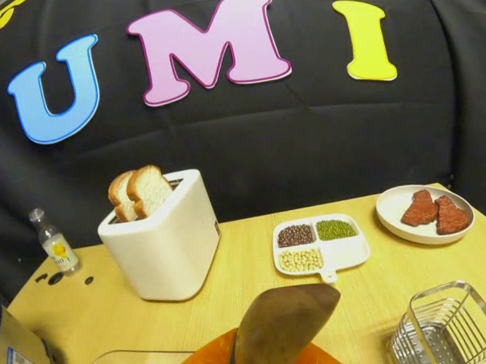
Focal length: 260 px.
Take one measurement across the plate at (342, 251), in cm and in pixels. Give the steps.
Physical size ≈ 16.4 cm
Edge pixels: (273, 257), (367, 242)
Apparent size = √((367 - 273)² + (257 - 242)²) = 95 px
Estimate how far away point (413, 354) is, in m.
0.18
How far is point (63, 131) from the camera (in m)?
0.47
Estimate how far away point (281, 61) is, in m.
0.50
